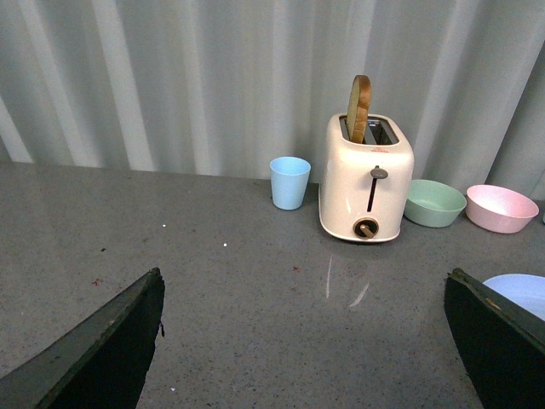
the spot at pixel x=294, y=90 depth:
67.3 centimetres
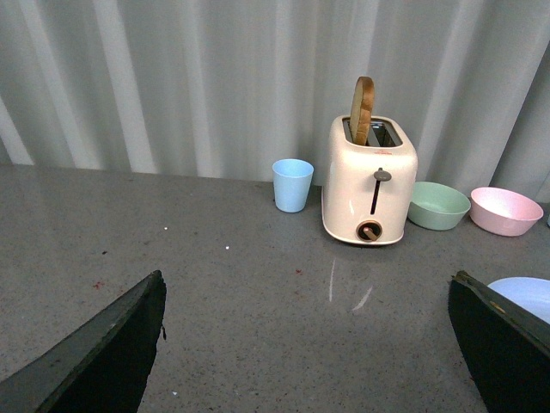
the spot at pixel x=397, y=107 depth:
69.9 centimetres
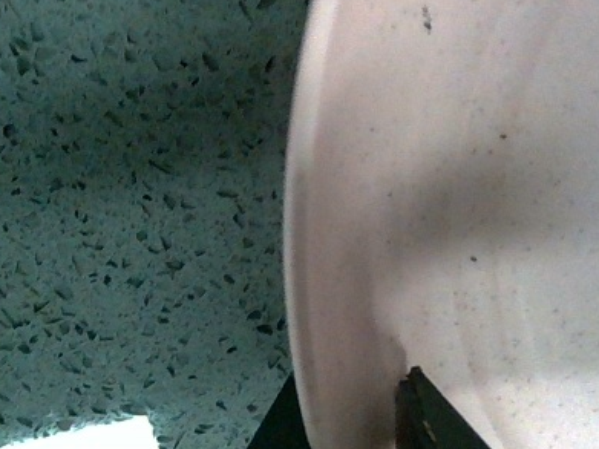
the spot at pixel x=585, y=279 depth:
10.9 centimetres
